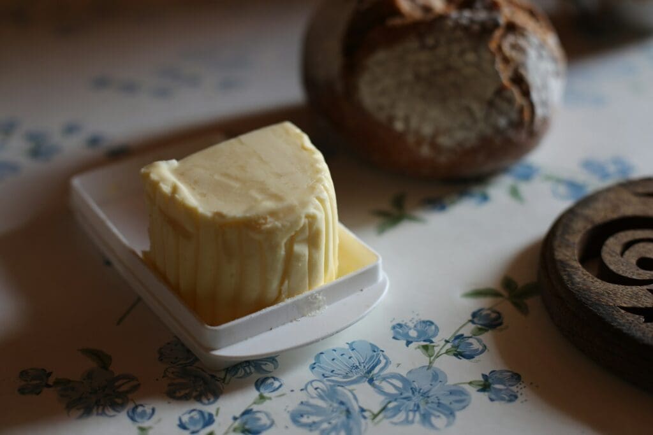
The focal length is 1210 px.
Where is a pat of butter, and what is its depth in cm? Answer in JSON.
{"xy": [243, 221], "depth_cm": 52.9}
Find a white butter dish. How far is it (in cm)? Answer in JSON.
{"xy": [240, 335], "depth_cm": 54.2}
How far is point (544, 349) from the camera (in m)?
0.566
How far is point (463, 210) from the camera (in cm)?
66.9
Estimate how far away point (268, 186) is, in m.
0.548
